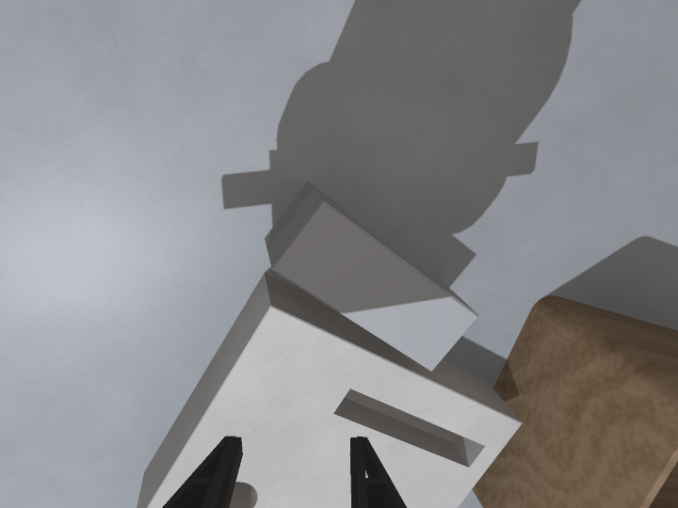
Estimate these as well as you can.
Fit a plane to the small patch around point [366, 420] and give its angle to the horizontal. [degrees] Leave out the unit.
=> 90
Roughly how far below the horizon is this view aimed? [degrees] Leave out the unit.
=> 67
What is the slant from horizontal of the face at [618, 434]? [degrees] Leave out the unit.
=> 90
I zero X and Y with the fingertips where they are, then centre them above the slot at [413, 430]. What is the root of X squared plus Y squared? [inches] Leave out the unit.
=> 3
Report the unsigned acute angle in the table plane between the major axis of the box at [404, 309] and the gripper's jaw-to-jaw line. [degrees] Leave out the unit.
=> 38
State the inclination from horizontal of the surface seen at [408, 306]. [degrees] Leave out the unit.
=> 0
